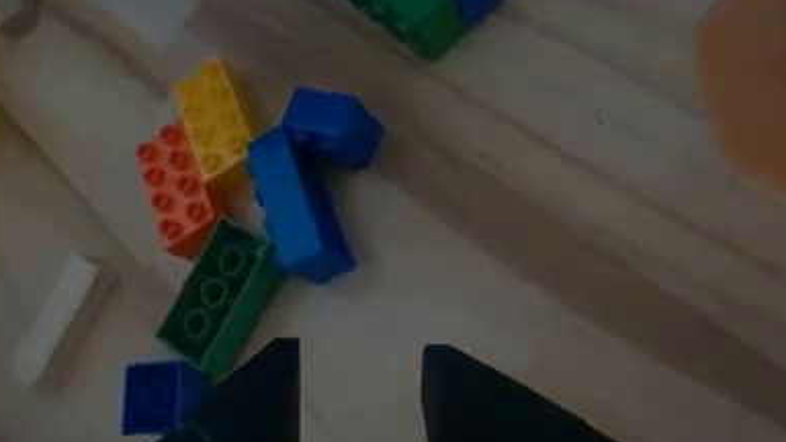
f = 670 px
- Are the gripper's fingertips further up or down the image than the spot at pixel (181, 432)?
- up
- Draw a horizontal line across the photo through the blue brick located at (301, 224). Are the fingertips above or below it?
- below
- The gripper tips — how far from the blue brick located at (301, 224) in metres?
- 0.167 metres
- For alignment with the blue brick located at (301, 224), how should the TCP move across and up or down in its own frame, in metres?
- left: 0.012 metres, then down: 0.030 metres
